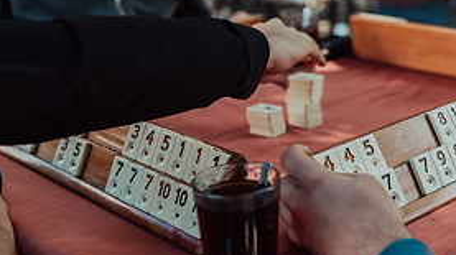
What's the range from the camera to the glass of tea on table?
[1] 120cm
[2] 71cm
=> [2] 71cm
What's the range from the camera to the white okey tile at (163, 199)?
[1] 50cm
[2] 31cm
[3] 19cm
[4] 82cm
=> [4] 82cm
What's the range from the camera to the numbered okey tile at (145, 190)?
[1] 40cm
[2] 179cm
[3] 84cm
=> [3] 84cm
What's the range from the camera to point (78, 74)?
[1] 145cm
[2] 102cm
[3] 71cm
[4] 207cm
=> [3] 71cm
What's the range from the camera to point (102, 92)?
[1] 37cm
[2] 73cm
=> [2] 73cm
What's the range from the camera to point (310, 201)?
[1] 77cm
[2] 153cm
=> [1] 77cm
